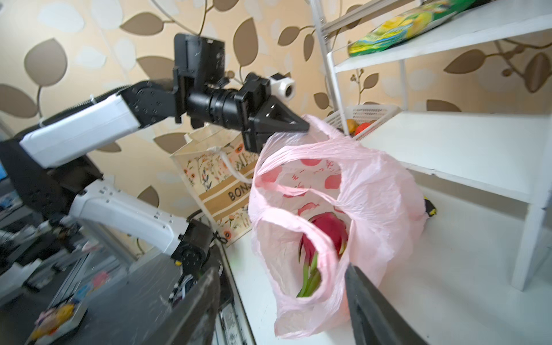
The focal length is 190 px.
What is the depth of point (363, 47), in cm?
35.0
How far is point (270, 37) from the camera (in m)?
0.736
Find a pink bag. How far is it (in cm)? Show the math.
Pixel: (388, 211)
Edges: (276, 318), (364, 147)
Span in the image = √((364 - 276)² + (318 - 147)²) = 192 px
Physical span ≈ 22.7 cm
Depth = focal length · physical span / span in the image = 190 · 22.7 / 192 = 22.5 cm
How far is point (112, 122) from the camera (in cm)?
29.8
